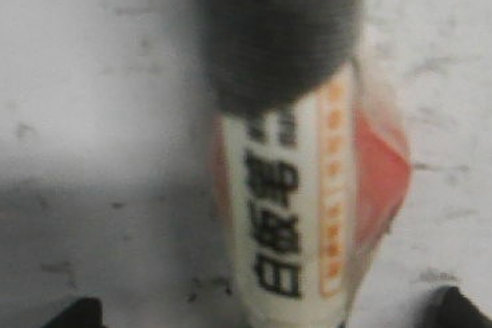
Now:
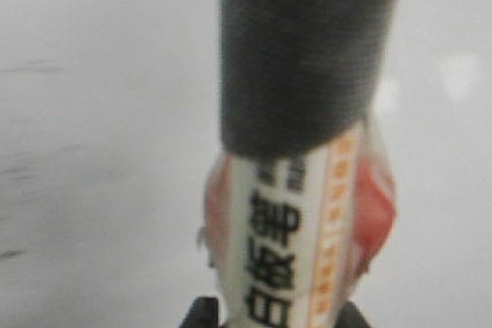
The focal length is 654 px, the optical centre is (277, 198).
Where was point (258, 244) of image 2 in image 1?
moved
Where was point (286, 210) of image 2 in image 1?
moved
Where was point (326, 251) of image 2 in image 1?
moved
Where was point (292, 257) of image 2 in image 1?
moved
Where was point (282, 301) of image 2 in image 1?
moved
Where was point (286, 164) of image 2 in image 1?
moved
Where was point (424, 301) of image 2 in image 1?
out of view
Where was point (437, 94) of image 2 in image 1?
out of view
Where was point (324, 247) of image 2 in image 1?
moved
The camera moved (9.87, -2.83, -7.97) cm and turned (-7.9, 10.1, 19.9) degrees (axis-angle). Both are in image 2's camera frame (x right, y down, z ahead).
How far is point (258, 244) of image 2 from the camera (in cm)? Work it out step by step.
Match in image 1: it moved, so can't triangulate
Estimated depth ≈ 8.2 cm
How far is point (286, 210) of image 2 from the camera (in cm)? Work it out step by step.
Match in image 1: it moved, so can't triangulate
Estimated depth ≈ 7.8 cm
